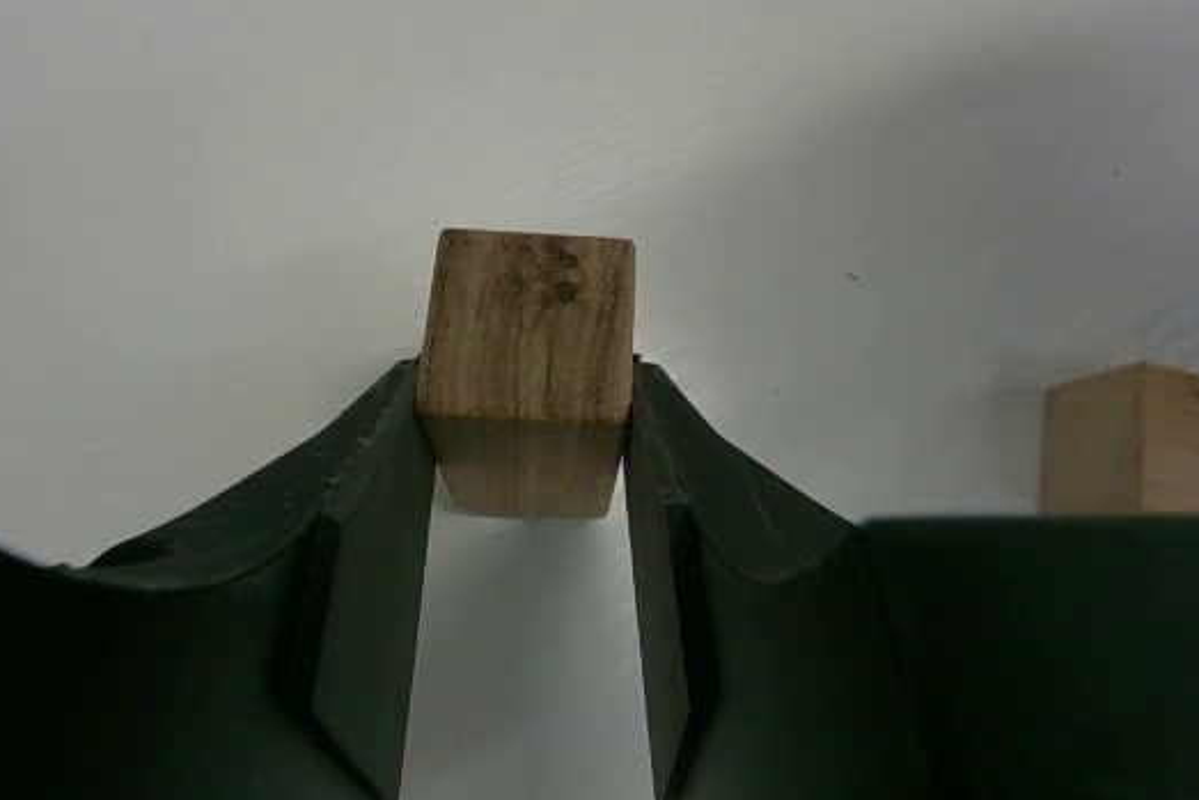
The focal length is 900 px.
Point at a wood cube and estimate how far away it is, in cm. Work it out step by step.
Location: (528, 342)
Opposite edges: (418, 369), (631, 381)
Span in the image = sqrt((631 - 418)^2 + (381 - 369)^2) = 213 px
Physical span ≈ 2.9 cm
Depth = focal length * physical span / span in the image = 900 * 2.9 / 213 = 12.3 cm
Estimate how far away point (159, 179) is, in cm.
18.9
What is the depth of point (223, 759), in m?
0.06
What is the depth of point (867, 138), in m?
0.21
